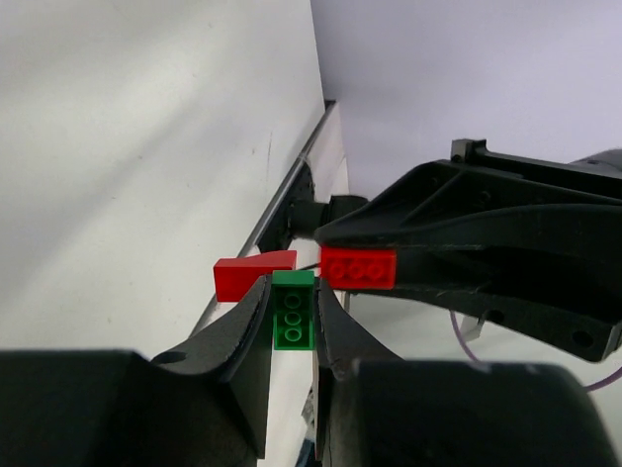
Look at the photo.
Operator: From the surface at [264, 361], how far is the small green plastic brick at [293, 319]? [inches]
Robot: 1.6 in
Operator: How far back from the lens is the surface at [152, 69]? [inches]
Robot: 12.8 in
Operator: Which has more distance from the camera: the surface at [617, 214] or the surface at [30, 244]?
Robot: the surface at [30, 244]
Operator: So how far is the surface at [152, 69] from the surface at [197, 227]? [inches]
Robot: 6.3 in
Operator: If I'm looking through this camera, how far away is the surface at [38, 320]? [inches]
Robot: 10.2 in
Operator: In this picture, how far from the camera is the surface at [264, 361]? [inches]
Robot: 4.0 in
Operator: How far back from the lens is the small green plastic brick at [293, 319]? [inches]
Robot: 5.6 in
